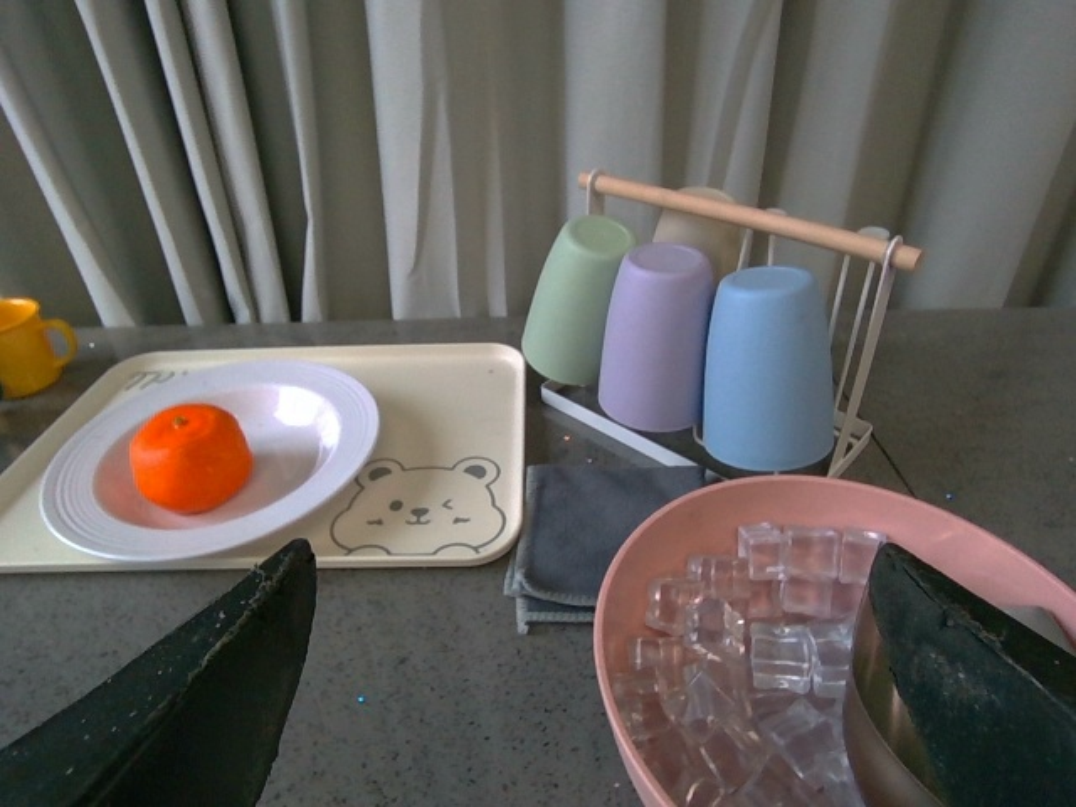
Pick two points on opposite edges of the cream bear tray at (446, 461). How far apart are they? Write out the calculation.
True size: about 37.6 cm
Opposite edges: (15, 462), (521, 453)
Size in pixels = sqrt((521 - 15)^2 + (462 - 453)^2) = 506 px
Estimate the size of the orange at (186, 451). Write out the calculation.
True size: about 7.1 cm
Opposite edges: (169, 409), (209, 509)
Size in pixels = sqrt((209 - 169)^2 + (509 - 409)^2) = 108 px
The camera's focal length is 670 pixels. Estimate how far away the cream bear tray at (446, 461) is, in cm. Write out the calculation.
Distance = focal length * true size / size in pixels = 670 * 37.6 / 506 = 49.8 cm
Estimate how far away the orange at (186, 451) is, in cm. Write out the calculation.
Distance = focal length * true size / size in pixels = 670 * 7.1 / 108 = 44.0 cm
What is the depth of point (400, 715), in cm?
32.7
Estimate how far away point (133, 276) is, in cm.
68.0
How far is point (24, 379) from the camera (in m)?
0.581
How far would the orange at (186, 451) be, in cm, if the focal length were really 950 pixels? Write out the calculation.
Distance = focal length * true size / size in pixels = 950 * 7.1 / 108 = 62.5 cm
